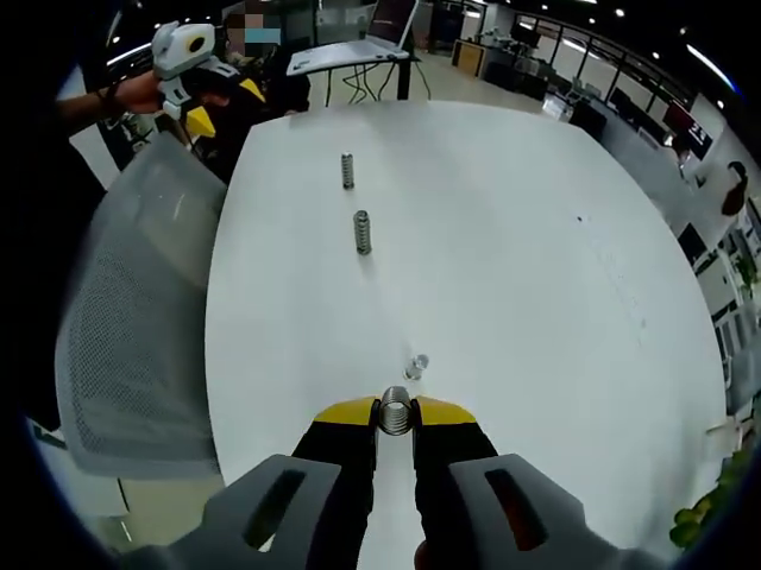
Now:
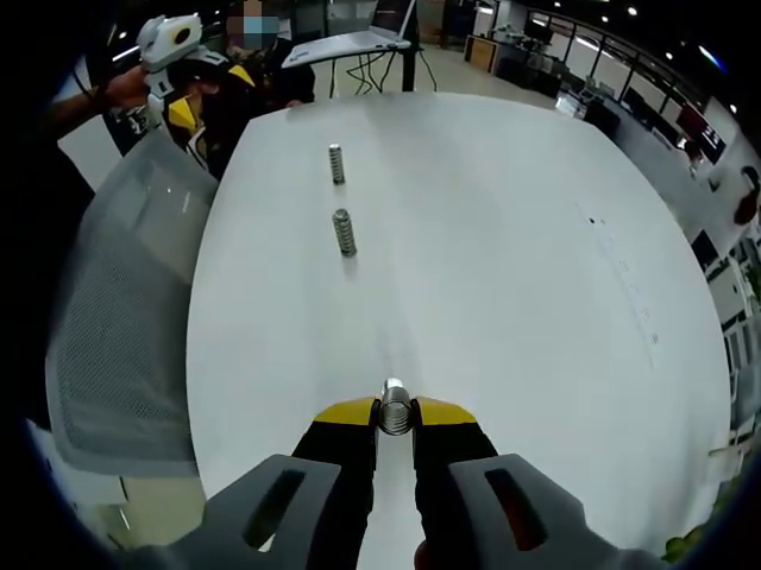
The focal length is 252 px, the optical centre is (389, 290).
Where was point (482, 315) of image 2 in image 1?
[487, 307]
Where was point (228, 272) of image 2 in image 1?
[244, 273]
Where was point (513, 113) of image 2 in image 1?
[505, 120]
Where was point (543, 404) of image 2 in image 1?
[547, 385]
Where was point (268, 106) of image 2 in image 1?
[264, 113]
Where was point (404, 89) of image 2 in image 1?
[399, 97]
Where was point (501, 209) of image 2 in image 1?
[498, 212]
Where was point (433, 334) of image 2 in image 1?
[445, 325]
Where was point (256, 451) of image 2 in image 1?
[280, 445]
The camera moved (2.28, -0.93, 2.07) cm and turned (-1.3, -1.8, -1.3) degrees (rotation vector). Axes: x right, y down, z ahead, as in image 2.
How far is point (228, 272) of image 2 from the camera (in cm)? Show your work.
Same point in image 1: (244, 273)
Lens distortion: too large to triangulate
Depth ~ 24.8 cm
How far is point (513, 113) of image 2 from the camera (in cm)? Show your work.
Same point in image 1: (505, 120)
Lens distortion: too large to triangulate
Depth ~ 47.8 cm
